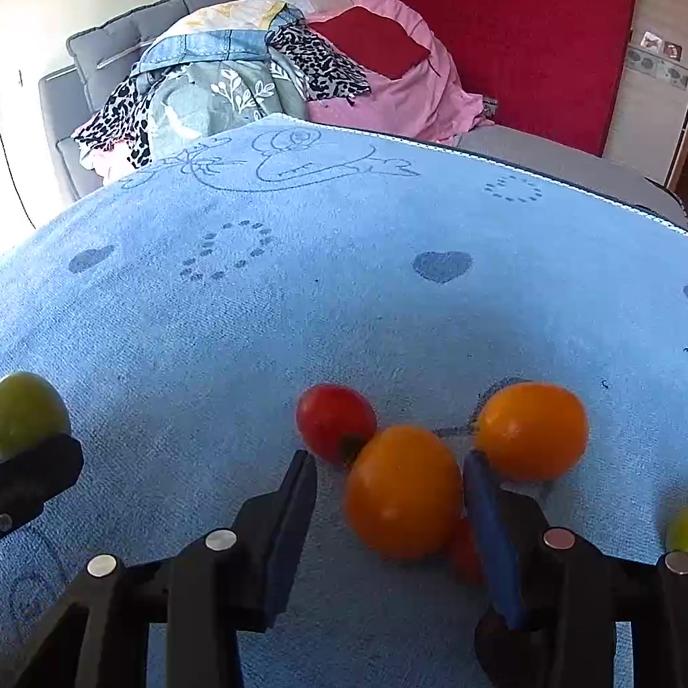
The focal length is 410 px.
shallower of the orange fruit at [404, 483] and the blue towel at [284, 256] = orange fruit
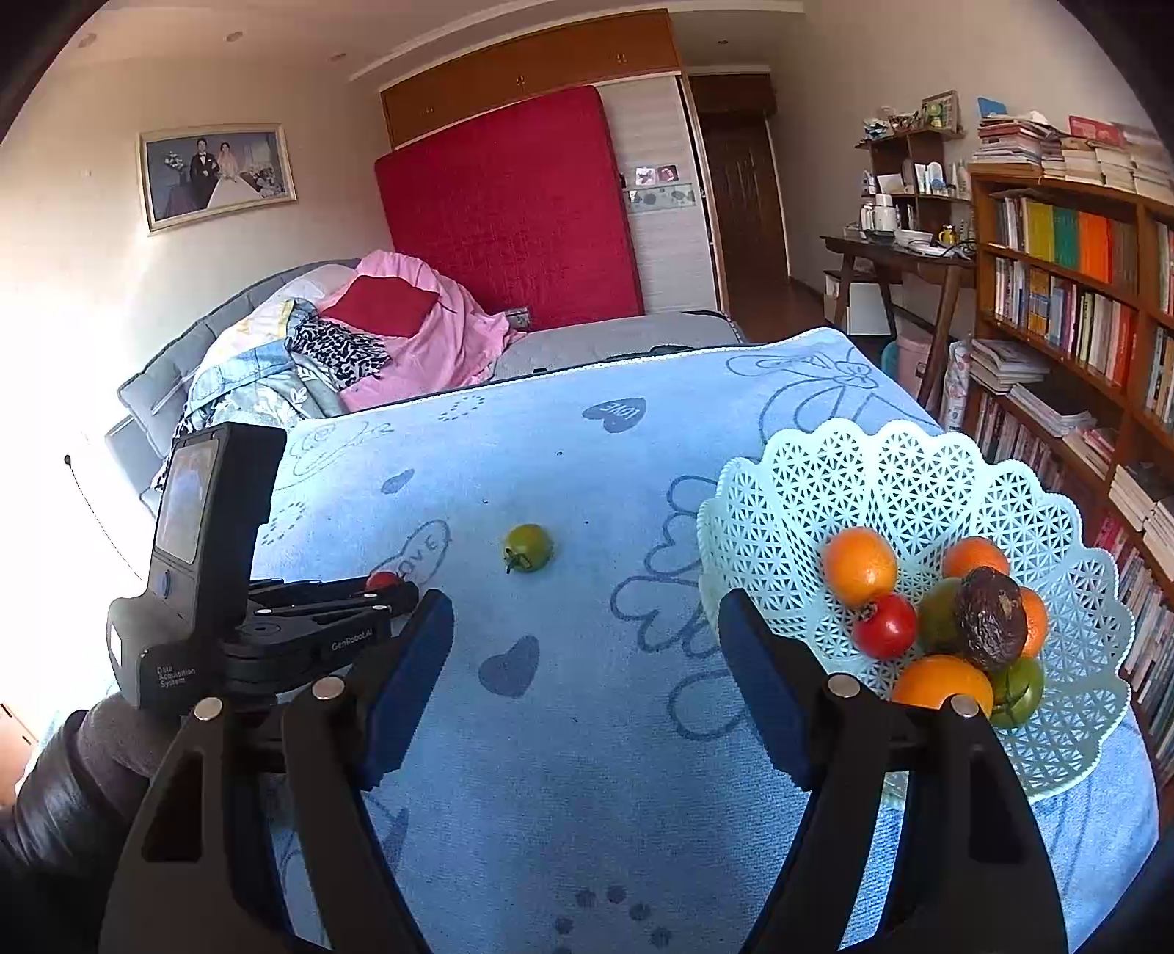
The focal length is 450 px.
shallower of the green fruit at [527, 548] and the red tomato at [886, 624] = red tomato
